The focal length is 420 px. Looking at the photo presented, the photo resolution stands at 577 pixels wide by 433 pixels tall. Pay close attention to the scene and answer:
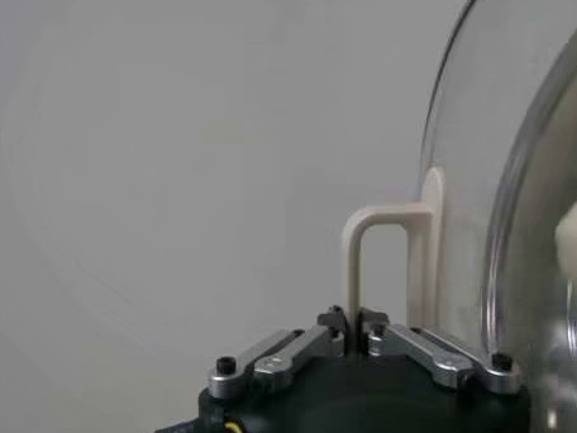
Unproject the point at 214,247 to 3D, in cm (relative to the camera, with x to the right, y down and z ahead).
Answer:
(-9.0, 3.8, 52.7)

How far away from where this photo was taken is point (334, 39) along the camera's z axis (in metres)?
0.486

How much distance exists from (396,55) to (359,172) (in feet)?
0.477

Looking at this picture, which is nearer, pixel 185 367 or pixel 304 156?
pixel 304 156

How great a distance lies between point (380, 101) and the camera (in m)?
0.491

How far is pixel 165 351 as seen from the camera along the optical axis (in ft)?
1.825

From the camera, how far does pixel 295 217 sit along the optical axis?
51.2 cm

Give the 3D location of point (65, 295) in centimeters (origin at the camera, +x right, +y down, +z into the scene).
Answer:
(-28.7, 10.2, 56.5)

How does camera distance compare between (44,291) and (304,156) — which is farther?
(44,291)

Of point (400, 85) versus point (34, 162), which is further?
point (34, 162)

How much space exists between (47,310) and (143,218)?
0.596 feet

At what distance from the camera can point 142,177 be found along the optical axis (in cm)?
53.3

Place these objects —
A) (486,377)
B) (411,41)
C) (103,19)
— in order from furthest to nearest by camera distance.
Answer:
(103,19), (411,41), (486,377)

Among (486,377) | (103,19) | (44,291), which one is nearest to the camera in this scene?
(486,377)

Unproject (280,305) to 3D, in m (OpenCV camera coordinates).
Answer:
(-0.009, 0.113, 0.528)

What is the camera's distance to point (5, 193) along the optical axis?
1.825 feet

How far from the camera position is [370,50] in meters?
0.484

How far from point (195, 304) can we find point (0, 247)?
26.1 cm

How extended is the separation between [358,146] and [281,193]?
109 mm

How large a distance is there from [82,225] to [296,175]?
279 mm

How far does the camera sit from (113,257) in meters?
0.551

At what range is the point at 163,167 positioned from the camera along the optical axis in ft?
1.727

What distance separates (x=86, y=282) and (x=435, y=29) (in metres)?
0.537
